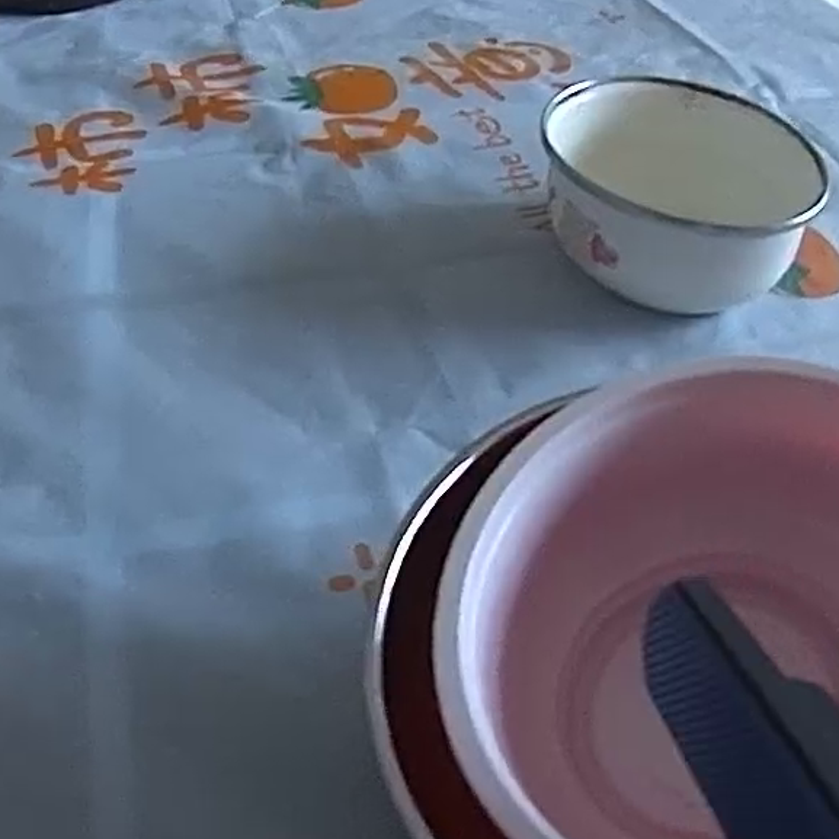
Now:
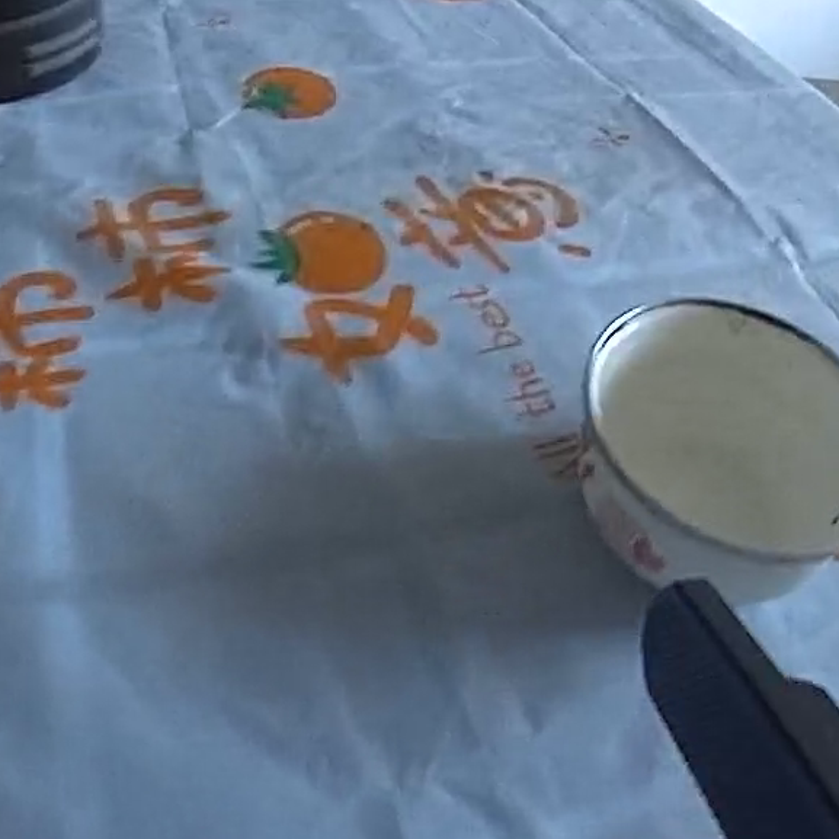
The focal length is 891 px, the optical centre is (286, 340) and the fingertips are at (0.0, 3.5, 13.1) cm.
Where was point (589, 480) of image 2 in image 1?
[551, 200]
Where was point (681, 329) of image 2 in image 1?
[636, 101]
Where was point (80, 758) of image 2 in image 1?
[105, 414]
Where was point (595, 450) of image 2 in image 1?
[549, 163]
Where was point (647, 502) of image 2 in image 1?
[595, 191]
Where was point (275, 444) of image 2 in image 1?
[293, 208]
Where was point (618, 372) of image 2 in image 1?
[578, 128]
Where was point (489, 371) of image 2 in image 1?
[481, 161]
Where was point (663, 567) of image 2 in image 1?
[616, 263]
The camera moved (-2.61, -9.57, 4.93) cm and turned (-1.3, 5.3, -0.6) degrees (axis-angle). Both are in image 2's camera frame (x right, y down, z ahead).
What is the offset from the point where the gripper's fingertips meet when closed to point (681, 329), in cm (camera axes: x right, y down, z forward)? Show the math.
Same point in image 1: (636, 101)
Lens distortion: too large to triangulate
Depth by eye: about 28.1 cm
Right of the camera: about 13.4 cm
Down from the camera: about -0.4 cm
From the fingertips = (right, down, depth) - fingertips = (13.4, -0.4, 28.1) - (0.0, 3.5, 13.1) = (13.4, -3.9, 15.0) cm
Would closing now pinch that exact spot? no
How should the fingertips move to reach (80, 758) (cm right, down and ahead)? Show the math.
Same point in image 1: (105, 414)
Lens distortion: too large to triangulate
Depth by eye: about 21.6 cm
Right of the camera: about -5.5 cm
Down from the camera: about 11.2 cm
From the fingertips = (right, down, depth) - fingertips = (-5.5, 11.2, 21.6) - (0.0, 3.5, 13.1) = (-5.5, 7.7, 8.5) cm
Would closing now pinch that exact spot? no
